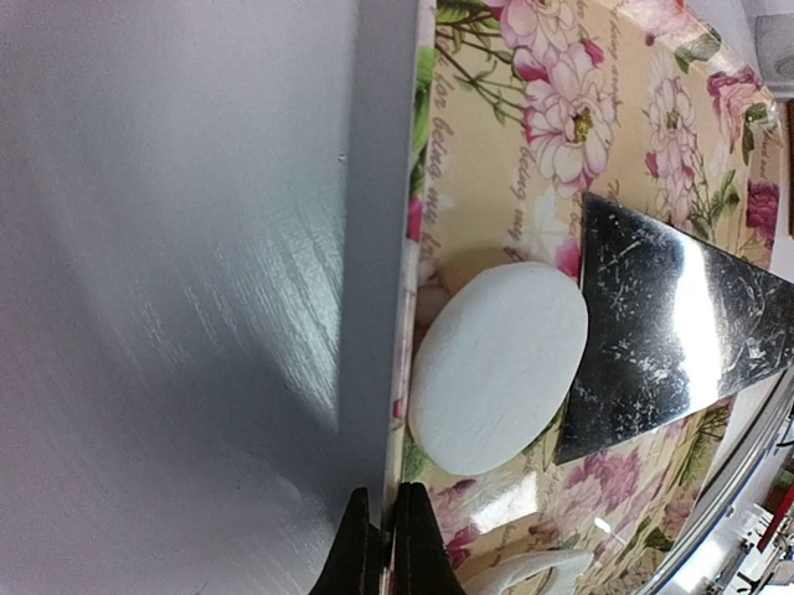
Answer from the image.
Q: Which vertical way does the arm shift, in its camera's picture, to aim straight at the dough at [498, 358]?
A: up
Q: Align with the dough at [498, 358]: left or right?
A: right
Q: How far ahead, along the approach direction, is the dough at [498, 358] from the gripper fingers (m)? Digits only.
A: 0.013
